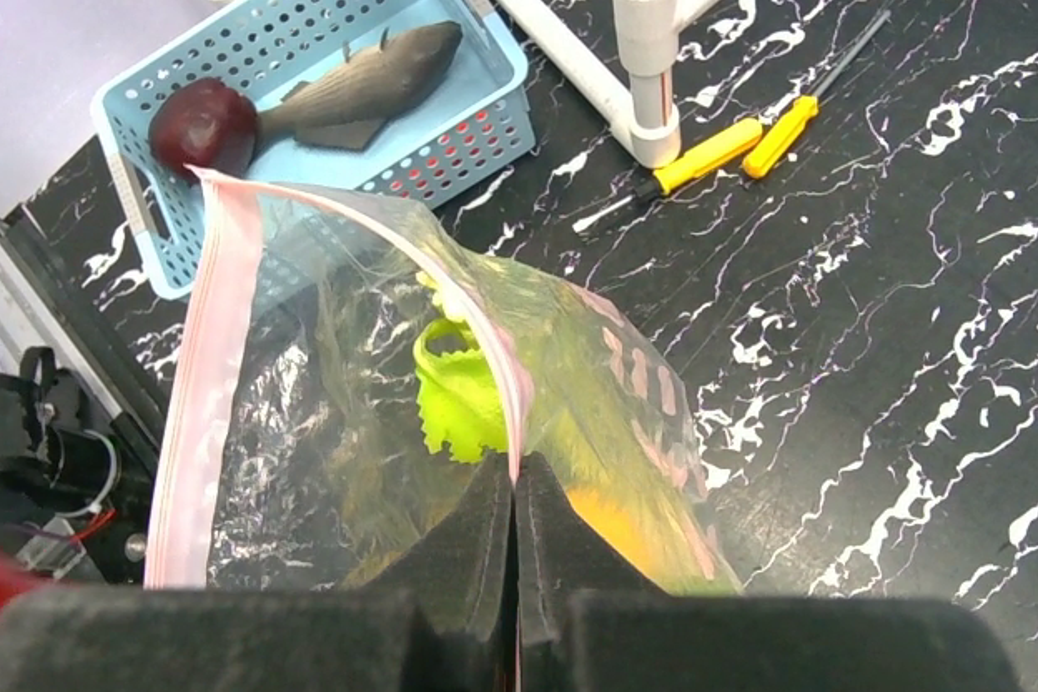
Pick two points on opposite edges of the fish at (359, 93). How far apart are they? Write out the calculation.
Actual size ≈ 15.5 cm
Endpoints: (299, 141), (452, 21)
Apparent size = √((452 − 299)² + (141 − 21)²) = 194 px
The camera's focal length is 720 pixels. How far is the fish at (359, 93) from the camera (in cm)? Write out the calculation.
Depth = focal length × actual size ÷ apparent size = 720 × 15.5 ÷ 194 = 57.5 cm
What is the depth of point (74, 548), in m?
0.541
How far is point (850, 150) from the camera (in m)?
0.491
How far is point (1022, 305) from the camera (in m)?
0.439
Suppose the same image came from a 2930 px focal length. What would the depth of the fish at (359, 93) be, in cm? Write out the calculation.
Depth = focal length × actual size ÷ apparent size = 2930 × 15.5 ÷ 194 = 234.1 cm
